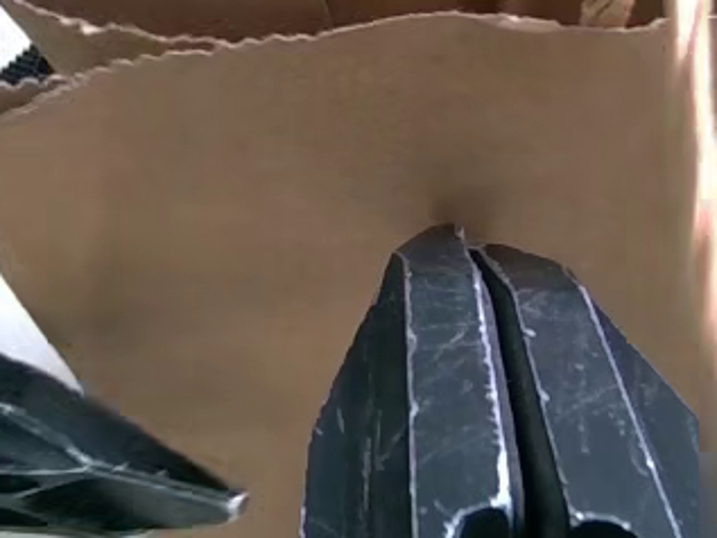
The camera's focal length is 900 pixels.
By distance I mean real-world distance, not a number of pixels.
Operator: need distance pixel 326,498 to pixel 62,7
Robot: 70 millimetres
Operator: need distance pixel 326,412 to pixel 589,331
Robot: 22 millimetres
Operator: need distance pixel 573,68 to pixel 580,186
Robot: 13 millimetres
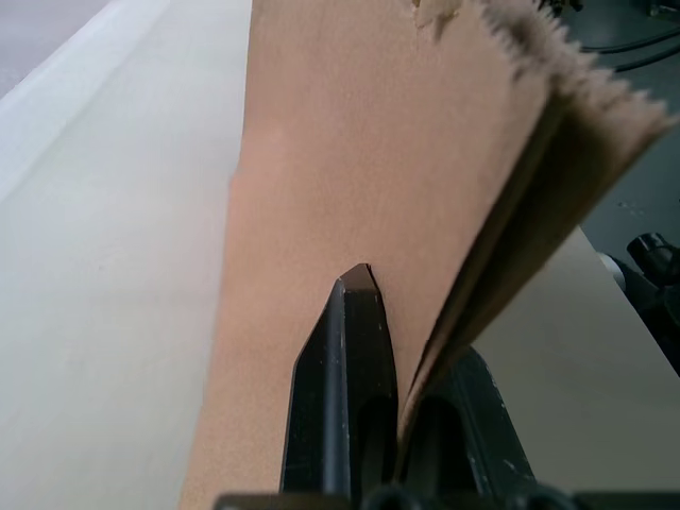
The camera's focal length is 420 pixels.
Operator: need distance the paper near 362,138 to pixel 124,286
Robot: 129 millimetres
Operator: need distance pixel 515,272 to pixel 107,134
Robot: 257 millimetres
Operator: need distance pixel 170,243 to pixel 357,88
Robot: 129 millimetres
